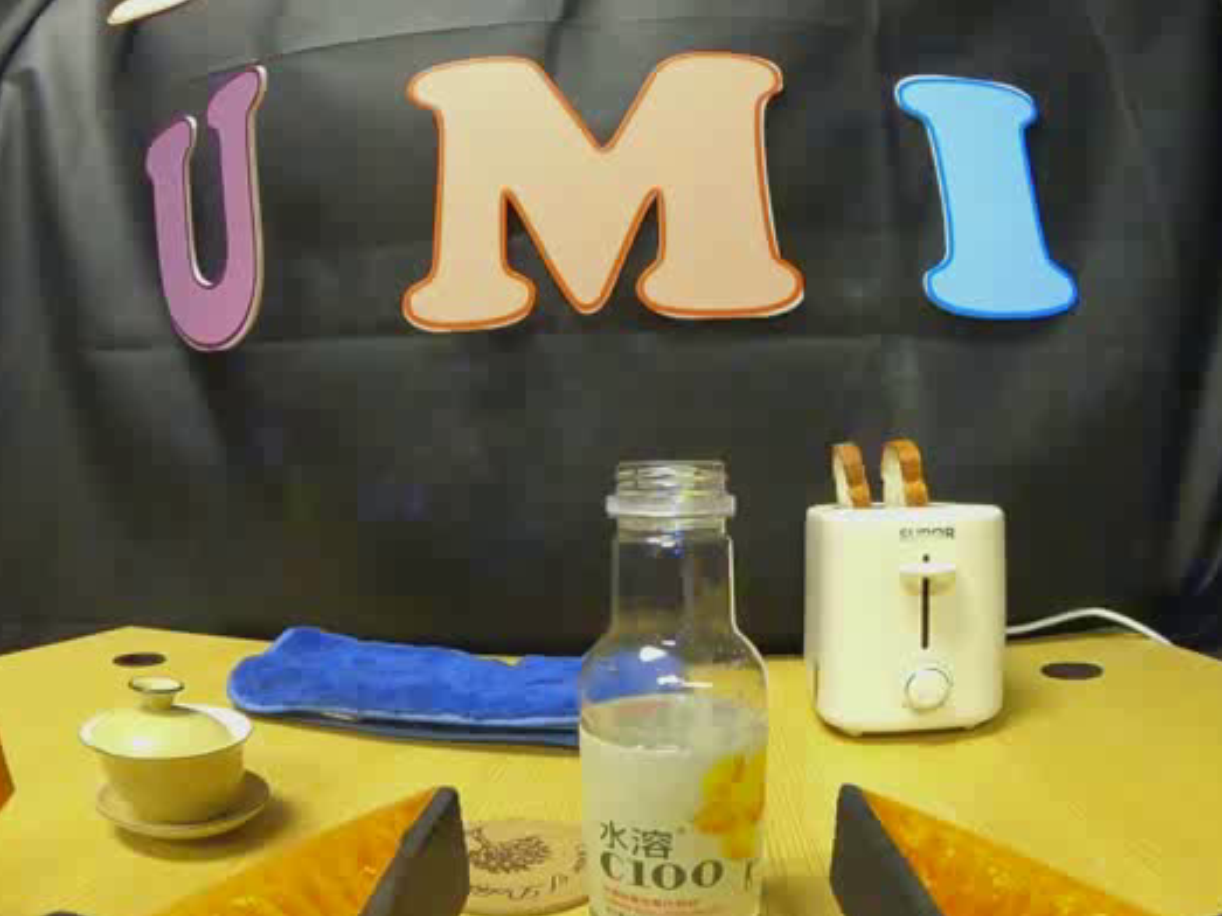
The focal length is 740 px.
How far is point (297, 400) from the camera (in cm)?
76.7
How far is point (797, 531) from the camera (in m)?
0.769
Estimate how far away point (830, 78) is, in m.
0.734
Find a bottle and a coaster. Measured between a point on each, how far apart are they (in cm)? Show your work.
Bottle: pixel (674, 723), depth ≈ 24.0 cm
Coaster: pixel (526, 865), depth ≈ 33.8 cm
Gap across the image ≈ 15.4 cm
Depth gap = 33.8 − 24.0 = 9.8 cm
Distance = √(gap across the image² + depth gap²) = √(15.4² + 9.8²) = 18.3 cm
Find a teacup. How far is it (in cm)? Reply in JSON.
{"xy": [171, 760], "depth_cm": 29.9}
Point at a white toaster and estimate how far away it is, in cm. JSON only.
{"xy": [905, 615], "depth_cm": 51.1}
